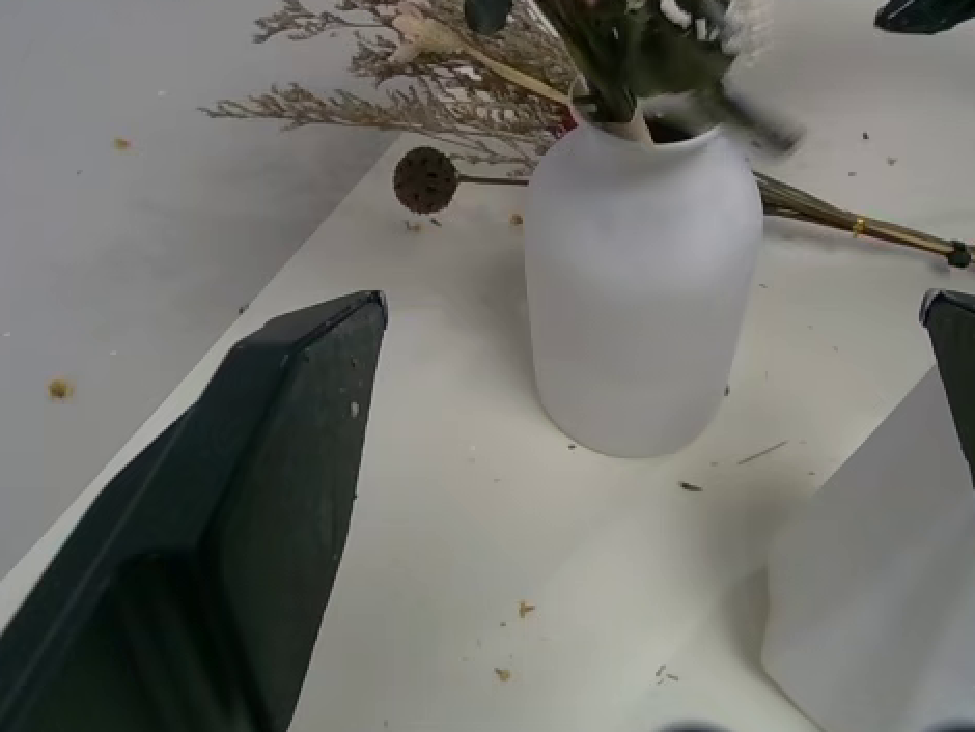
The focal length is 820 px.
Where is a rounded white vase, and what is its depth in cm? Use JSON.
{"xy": [642, 233], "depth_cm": 22.2}
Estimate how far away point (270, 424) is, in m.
0.07
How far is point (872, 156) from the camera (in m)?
0.41
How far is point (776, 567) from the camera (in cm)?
23.3
